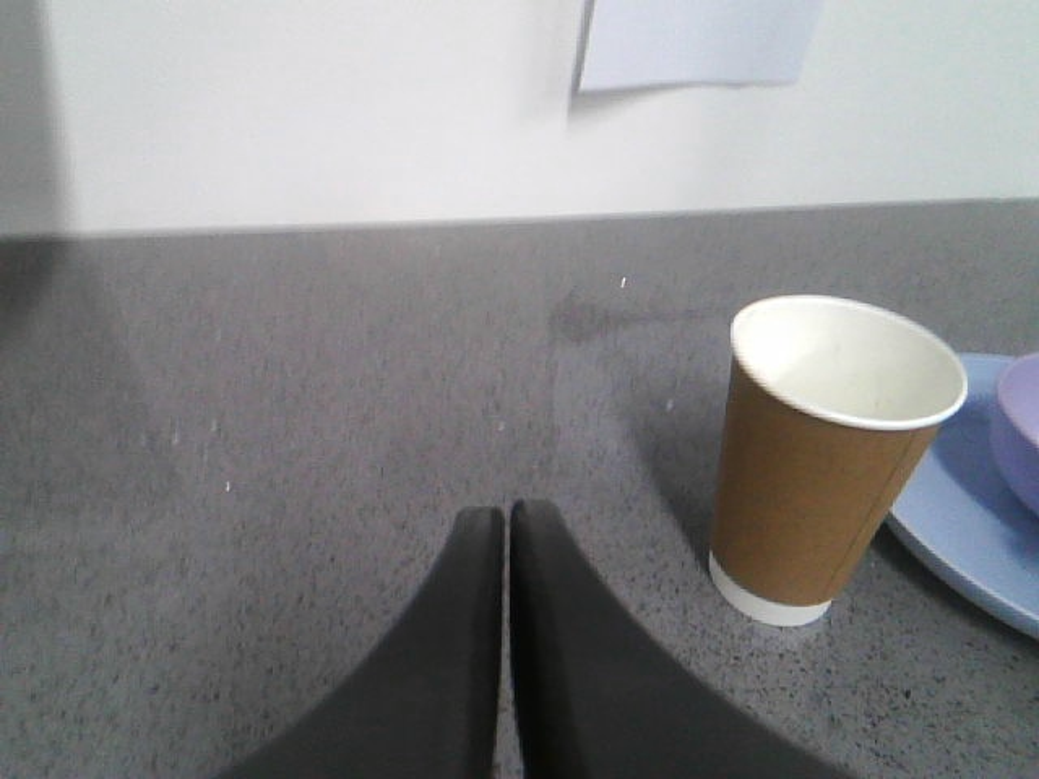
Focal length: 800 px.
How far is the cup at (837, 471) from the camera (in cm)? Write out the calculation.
Actual size ≈ 14.0 cm
Edge pixels: (824, 613), (854, 303)
Size in pixels = √((854 - 824)² + (613 - 303)²) = 311 px
Depth = focal length · actual size / size in pixels = 800 · 14.0 / 311 = 36.0 cm
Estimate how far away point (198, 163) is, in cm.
63.8
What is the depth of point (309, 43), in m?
0.599
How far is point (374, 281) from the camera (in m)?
0.605
